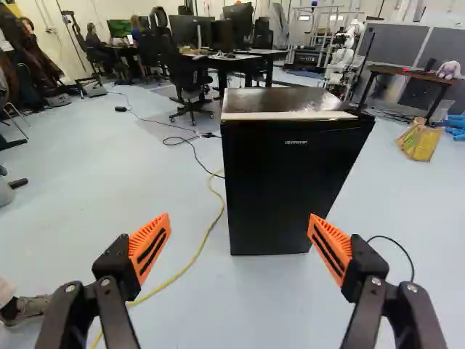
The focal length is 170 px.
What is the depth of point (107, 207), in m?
1.279
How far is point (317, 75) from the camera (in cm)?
495.9
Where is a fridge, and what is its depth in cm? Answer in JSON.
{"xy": [290, 182], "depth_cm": 64.3}
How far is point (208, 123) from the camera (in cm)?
246.9
